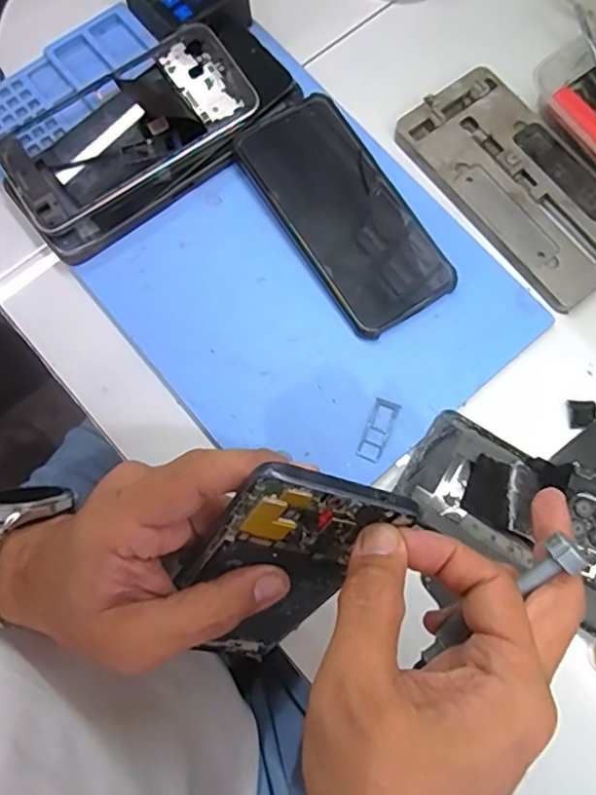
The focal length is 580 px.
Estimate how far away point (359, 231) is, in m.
0.38
